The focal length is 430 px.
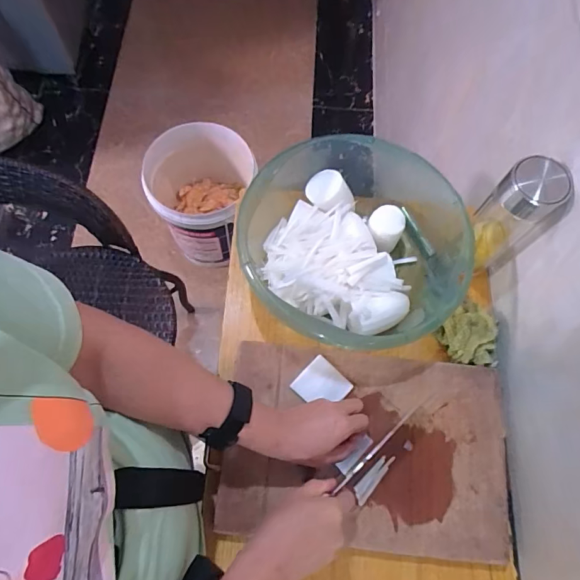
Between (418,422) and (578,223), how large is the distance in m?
0.296

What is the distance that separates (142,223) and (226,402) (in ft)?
4.082

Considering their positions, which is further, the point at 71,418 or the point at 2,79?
the point at 2,79

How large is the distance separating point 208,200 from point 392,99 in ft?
2.709

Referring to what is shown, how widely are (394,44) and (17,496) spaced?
70.19 inches

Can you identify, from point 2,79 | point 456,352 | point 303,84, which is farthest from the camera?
point 303,84

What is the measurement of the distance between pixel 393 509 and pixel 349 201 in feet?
1.374

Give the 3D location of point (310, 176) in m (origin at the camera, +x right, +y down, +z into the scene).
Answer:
(0.029, -0.167, 0.639)

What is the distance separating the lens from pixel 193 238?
4.154ft

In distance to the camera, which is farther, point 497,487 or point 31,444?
point 497,487

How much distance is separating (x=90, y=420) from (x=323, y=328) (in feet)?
0.971

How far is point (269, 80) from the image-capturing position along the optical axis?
1.723 m

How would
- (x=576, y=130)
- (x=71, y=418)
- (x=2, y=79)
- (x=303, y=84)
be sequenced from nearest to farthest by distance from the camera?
(x=71, y=418) < (x=576, y=130) < (x=2, y=79) < (x=303, y=84)

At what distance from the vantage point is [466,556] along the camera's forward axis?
1.641 ft

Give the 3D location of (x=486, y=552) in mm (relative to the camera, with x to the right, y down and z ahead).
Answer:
(235, 314, 503)

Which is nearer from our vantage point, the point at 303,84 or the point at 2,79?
the point at 2,79

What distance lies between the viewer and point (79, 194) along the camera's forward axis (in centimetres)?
89.0

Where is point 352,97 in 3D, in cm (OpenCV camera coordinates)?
(24.2, -74.0, 168.1)

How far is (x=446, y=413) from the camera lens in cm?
56.1

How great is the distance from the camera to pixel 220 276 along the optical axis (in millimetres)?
1416

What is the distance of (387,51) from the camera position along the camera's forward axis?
1612mm

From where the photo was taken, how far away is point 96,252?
101.0 centimetres

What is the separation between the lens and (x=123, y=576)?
1.053 feet
